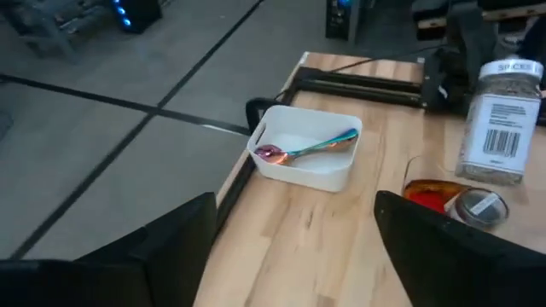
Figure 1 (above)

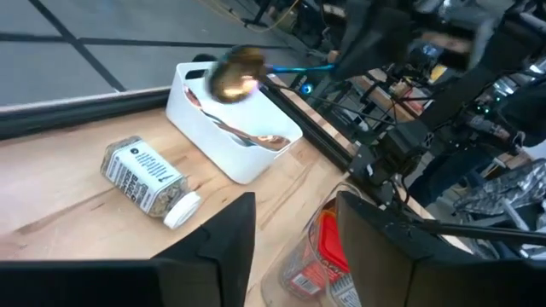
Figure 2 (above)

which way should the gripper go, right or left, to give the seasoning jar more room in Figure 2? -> Right.
